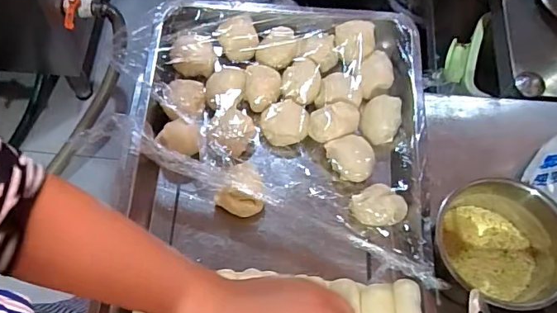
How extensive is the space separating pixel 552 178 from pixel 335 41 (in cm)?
30.1

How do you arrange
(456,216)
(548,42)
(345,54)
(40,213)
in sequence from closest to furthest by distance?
(40,213) < (456,216) < (345,54) < (548,42)

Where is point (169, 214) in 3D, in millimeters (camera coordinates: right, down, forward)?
(-133, 70, 553)

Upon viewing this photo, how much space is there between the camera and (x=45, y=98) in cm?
151.8

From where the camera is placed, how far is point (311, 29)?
642 millimetres

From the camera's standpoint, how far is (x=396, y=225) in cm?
53.3

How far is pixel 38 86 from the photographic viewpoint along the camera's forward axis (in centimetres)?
149.7

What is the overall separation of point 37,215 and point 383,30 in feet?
1.638

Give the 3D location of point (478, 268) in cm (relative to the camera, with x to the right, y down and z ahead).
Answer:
(22.4, 12.8, 54.5)

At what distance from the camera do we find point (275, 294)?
14.99 inches

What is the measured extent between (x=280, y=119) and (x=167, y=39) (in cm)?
18.4

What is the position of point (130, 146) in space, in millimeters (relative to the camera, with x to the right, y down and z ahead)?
(-178, -12, 544)

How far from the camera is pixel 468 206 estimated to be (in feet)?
1.875

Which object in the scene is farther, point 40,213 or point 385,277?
point 385,277

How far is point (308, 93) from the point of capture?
0.608 m

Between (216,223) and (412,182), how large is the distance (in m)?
0.234

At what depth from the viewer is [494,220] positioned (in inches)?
22.33

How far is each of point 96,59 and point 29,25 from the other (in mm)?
214

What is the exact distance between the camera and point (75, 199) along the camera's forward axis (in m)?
0.352

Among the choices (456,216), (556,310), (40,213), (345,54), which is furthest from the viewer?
(345,54)

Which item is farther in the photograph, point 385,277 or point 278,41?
point 278,41

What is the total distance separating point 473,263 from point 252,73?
349 mm

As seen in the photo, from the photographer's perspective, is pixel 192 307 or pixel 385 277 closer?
pixel 192 307
